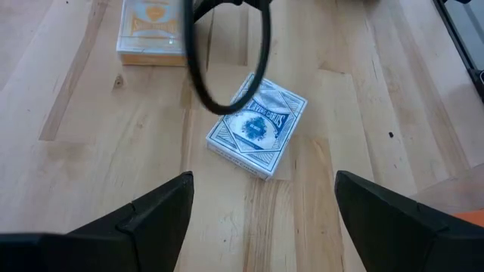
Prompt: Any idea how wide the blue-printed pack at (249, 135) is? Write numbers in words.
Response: Fifty-five millimetres

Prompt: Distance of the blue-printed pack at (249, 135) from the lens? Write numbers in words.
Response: Two hundred eighteen millimetres

